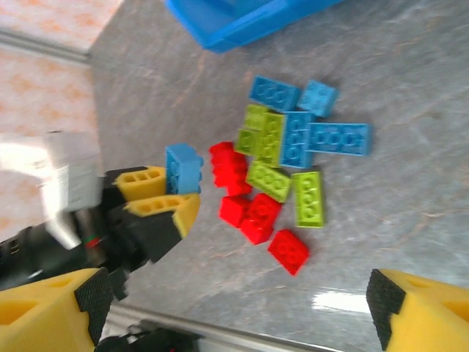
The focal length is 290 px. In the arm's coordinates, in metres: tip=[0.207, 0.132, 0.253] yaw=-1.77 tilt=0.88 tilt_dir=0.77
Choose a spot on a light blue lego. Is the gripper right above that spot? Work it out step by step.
Light blue lego: at (318, 99)
Spot straight below the gripper: (421, 209)
Error right in the picture ≈ -0.093 m
Error up in the picture ≈ 0.115 m
Picture right, in the arm's axes = (cos(yaw), sin(yaw)) = (cos(-1.77), sin(-1.77)) = (-0.198, -0.980)
Picture up, in the arm's axes = (-sin(yaw), cos(yaw)) = (0.980, -0.198)
Move = error right × picture right + error up × picture up = -0.093 × (-0.198, -0.980) + 0.115 × (0.980, -0.198) = (0.131, 0.068) m
Goal = tip + move = (0.207, 0.132) + (0.131, 0.068) = (0.338, 0.200) m
Distance to move = √(0.131² + 0.068²) = 0.148 m
Lined up (within 0.02 m)? 0.148 ≥ 0.02, so no
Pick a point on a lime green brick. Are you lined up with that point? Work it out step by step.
Lime green brick: at (306, 182)
Spot straight below the gripper: (421, 209)
Error right in the picture ≈ -0.114 m
Error up in the picture ≈ 0.023 m
Picture right, in the arm's axes = (cos(yaw), sin(yaw)) = (cos(-1.77), sin(-1.77)) = (-0.198, -0.980)
Picture up, in the arm's axes = (-sin(yaw), cos(yaw)) = (0.980, -0.198)
Move = error right × picture right + error up × picture up = -0.114 × (-0.198, -0.980) + 0.023 × (0.980, -0.198) = (0.045, 0.107) m
Goal = tip + move = (0.207, 0.132) + (0.045, 0.107) = (0.252, 0.239) m
Distance to move = √(0.045² + 0.107²) = 0.116 m
Lined up (within 0.02 m)? 0.116 ≥ 0.02, so no
